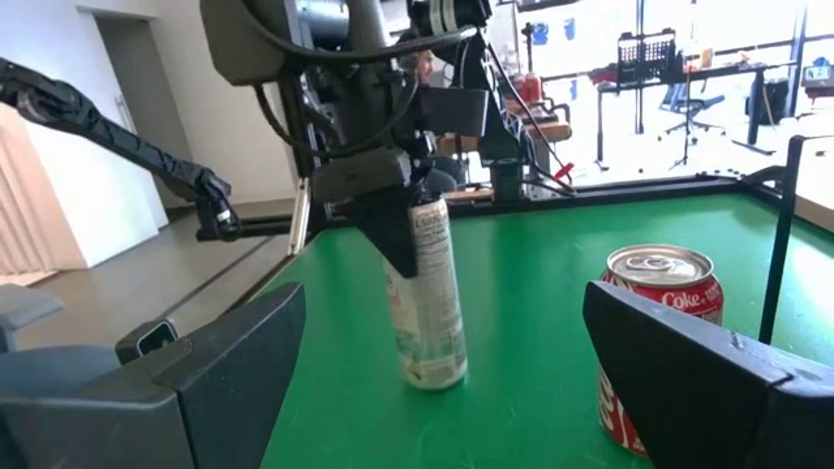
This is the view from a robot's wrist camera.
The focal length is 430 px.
Operator: If the gripper's shell got scuffed by the lid, which side, left or right in the camera's view, would the scuff least likely be on?
Robot: Left
Operator: If the lid were pushed directly toward the centre of the photo, which way would it move in the image, left or right?
Robot: Left
